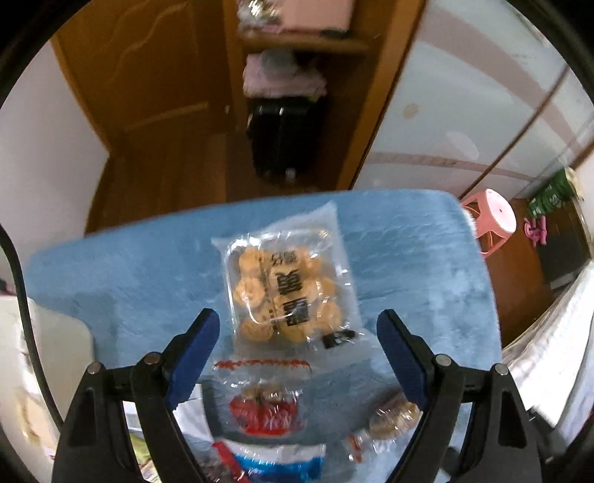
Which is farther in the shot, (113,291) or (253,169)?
(253,169)

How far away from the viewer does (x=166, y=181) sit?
101.2 centimetres

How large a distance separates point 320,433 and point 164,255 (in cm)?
21.1

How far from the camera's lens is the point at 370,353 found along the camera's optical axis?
0.148 m

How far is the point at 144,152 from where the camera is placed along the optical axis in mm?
1079

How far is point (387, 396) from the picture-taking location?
0.158m

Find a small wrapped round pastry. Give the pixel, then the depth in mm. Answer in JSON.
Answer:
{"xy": [394, 418], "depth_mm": 130}

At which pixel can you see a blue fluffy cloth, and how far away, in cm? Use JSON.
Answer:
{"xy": [408, 260], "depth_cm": 20.2}

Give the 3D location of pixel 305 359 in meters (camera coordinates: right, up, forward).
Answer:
(0.007, -0.071, 0.138)

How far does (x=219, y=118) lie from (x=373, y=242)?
123.3 cm

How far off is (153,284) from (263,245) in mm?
114

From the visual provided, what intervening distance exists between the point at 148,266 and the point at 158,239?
29mm

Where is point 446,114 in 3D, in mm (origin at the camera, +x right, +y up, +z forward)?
(467, 424, 495)

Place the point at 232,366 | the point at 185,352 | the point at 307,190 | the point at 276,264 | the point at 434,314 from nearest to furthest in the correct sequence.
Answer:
1. the point at 185,352
2. the point at 232,366
3. the point at 276,264
4. the point at 434,314
5. the point at 307,190

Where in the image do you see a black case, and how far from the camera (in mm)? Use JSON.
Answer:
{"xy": [286, 138], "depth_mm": 802}

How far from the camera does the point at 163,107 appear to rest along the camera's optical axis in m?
0.877

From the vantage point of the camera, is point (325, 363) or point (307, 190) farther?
point (307, 190)

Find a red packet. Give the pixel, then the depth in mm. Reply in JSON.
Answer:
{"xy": [266, 405], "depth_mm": 123}

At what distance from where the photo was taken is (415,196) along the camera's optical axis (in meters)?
0.230

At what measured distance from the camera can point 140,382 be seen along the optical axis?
0.178 feet

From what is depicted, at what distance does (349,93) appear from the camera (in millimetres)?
512
